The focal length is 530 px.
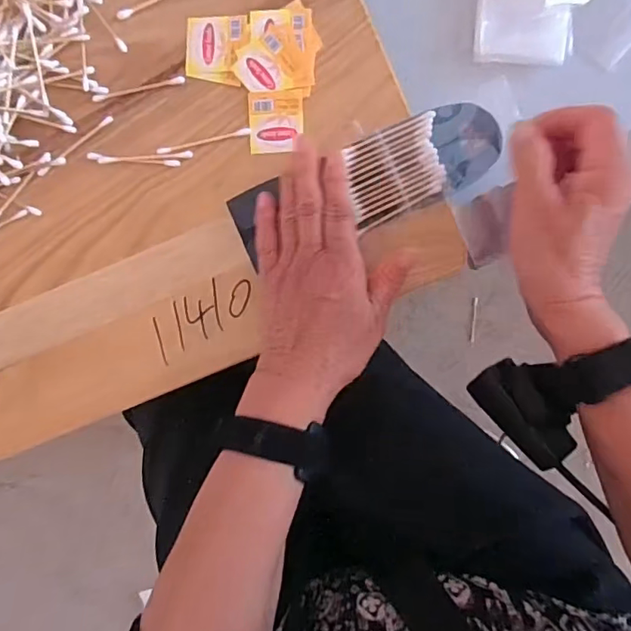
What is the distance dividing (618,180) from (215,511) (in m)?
0.29

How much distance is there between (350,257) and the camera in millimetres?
341

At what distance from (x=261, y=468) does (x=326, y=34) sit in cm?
29.6

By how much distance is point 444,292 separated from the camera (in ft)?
2.88

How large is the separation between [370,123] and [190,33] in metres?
0.15

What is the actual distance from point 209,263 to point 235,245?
0.02 m

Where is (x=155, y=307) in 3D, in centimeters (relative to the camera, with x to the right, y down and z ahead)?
(-12.0, -0.6, 39.9)

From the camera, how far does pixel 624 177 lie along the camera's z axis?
11.45 inches

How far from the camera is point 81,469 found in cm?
100.7

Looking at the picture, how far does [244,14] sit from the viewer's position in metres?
0.37

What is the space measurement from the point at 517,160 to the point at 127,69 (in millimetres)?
285

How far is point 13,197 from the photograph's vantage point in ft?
1.33

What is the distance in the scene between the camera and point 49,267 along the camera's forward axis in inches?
16.35

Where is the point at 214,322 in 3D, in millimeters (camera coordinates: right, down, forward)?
(-75, 5, 395)

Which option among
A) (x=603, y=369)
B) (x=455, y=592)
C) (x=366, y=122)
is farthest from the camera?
(x=366, y=122)

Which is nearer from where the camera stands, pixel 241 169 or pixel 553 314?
pixel 553 314

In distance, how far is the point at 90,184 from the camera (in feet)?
1.31

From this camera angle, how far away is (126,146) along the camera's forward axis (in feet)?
1.29

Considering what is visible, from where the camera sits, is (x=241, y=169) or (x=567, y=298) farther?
(x=241, y=169)

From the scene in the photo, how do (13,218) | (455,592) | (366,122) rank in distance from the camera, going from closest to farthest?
1. (455,592)
2. (366,122)
3. (13,218)

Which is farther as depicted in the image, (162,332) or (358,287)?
(162,332)

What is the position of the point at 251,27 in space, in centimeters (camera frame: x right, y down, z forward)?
(-4.6, -20.5, 37.4)

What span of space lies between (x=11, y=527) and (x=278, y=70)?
38.72 inches
